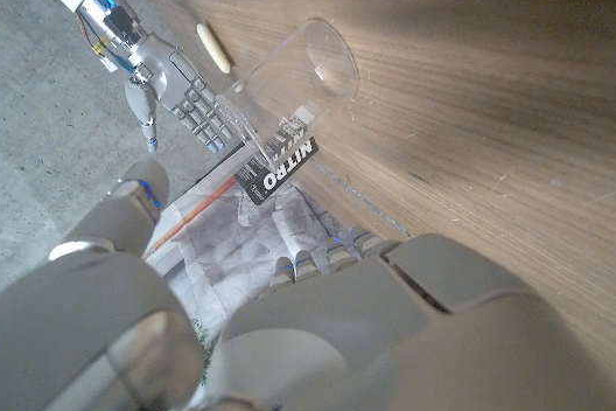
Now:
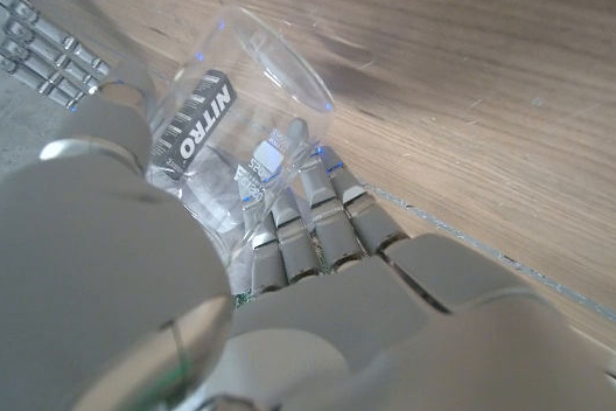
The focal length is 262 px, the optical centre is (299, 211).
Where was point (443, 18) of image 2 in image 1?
[460, 105]
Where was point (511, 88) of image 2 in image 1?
[529, 167]
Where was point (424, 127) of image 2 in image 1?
[464, 195]
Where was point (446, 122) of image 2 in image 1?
[481, 192]
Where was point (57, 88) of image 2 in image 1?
[203, 131]
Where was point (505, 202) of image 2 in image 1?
[563, 291]
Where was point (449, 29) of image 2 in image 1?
[466, 114]
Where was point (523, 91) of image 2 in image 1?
[540, 171]
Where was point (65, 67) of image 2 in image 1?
[211, 118]
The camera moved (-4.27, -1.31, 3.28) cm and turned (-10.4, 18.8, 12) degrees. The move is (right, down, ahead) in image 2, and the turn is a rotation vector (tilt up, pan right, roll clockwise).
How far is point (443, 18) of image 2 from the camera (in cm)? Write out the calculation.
Match in image 1: (460, 105)
Lens distortion: small, but non-square pixels can throw off triangulation
Depth ≈ 12.2 cm
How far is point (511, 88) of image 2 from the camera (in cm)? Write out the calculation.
Match in image 1: (529, 167)
Lens distortion: small, but non-square pixels can throw off triangulation
Depth ≈ 13.1 cm
